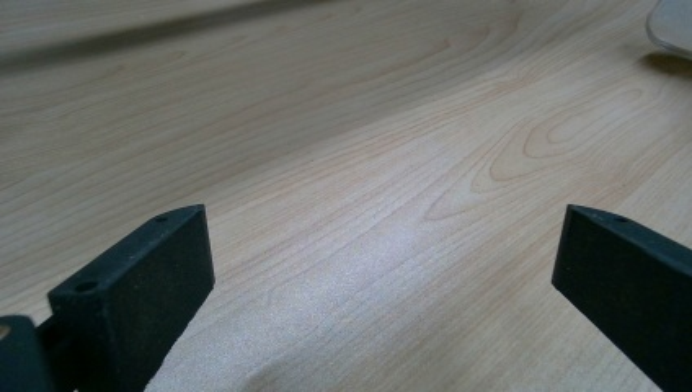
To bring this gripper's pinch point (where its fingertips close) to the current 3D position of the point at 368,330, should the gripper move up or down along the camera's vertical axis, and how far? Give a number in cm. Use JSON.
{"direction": "down", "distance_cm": 5.2}

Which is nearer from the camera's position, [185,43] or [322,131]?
[322,131]

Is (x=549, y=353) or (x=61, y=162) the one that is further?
(x=61, y=162)

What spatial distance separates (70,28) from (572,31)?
1.848 feet

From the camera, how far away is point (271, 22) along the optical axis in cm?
40.2

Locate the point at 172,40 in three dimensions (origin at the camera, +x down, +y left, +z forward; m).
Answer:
(-0.158, 0.175, 0.356)

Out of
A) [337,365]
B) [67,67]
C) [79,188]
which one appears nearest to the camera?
[337,365]

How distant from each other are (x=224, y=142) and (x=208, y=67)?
0.382 feet

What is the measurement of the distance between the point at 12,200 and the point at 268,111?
164 millimetres

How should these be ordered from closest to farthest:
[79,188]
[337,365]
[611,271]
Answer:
1. [611,271]
2. [337,365]
3. [79,188]

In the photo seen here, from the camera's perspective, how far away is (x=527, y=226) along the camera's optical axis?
205 mm

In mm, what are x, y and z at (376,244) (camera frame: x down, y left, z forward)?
(25, -16, 190)

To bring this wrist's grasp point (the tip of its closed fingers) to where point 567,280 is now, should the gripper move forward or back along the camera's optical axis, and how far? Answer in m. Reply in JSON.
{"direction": "back", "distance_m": 0.021}

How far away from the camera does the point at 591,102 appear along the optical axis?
1.013ft

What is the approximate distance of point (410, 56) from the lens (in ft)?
1.171

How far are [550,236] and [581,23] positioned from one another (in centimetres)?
39.4

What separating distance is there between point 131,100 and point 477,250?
10.78 inches

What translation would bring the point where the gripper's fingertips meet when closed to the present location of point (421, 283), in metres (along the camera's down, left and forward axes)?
(0.035, -0.028, 0.062)

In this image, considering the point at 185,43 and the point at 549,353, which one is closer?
the point at 549,353

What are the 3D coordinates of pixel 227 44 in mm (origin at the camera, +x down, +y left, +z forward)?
(-152, 118, 354)

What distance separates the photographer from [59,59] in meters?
0.317

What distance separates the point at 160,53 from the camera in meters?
0.335

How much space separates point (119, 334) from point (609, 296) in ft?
0.328

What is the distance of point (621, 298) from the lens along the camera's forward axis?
0.250 ft

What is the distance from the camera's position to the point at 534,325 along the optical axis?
162mm

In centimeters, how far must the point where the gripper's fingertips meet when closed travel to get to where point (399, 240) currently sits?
8.3

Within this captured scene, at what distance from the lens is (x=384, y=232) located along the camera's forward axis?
0.196 m
